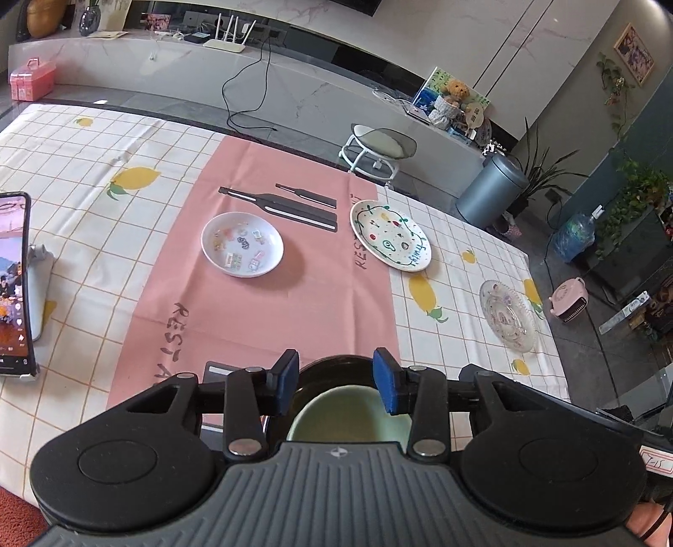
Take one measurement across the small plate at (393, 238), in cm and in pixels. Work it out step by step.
True size: about 14.2 cm
Opposite edges: (351, 210), (430, 261)
Size in the image = sqrt((430 - 351)^2 + (261 - 210)^2) = 94 px
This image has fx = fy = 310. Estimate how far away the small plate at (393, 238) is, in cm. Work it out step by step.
Distance = focal length * true size / size in the image = 310 * 14.2 / 94 = 46.8 cm
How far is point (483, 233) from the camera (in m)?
0.644
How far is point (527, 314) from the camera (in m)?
0.518
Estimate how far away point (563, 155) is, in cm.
158.0
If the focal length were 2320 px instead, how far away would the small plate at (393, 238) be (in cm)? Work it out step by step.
Distance = focal length * true size / size in the image = 2320 * 14.2 / 94 = 350.5 cm
